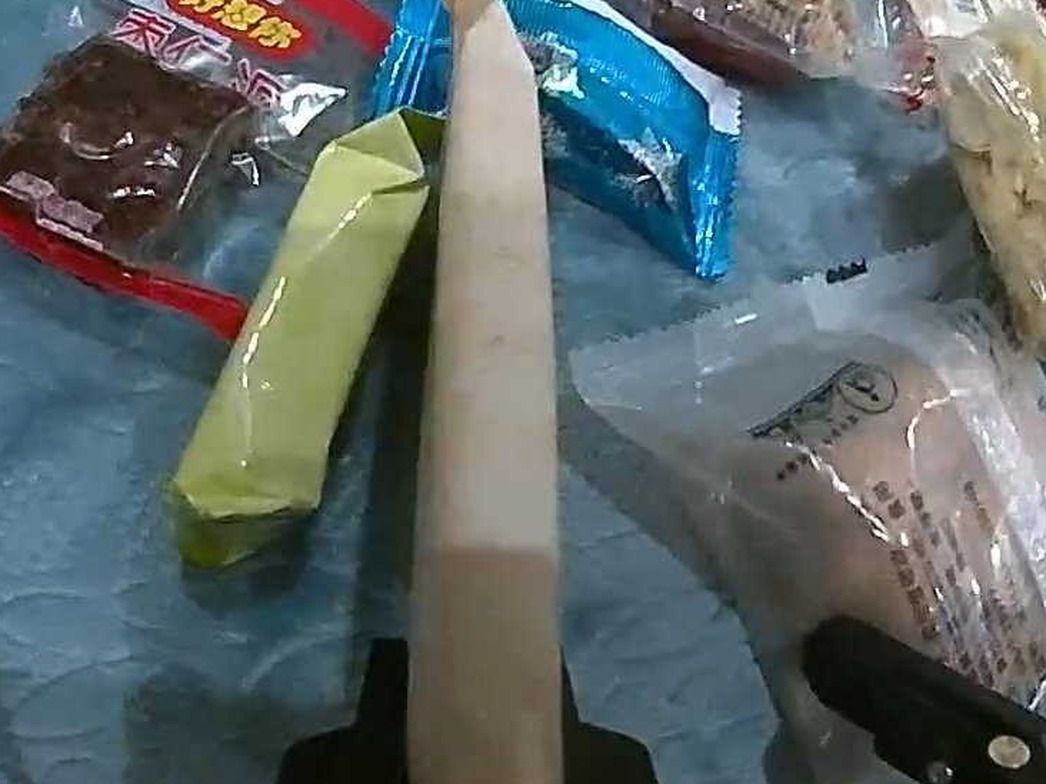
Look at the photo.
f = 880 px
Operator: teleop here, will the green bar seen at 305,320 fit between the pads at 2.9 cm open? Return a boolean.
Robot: true
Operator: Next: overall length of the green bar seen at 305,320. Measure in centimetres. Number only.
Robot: 8.1
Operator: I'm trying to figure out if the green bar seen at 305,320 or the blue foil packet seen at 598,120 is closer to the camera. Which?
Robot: green bar
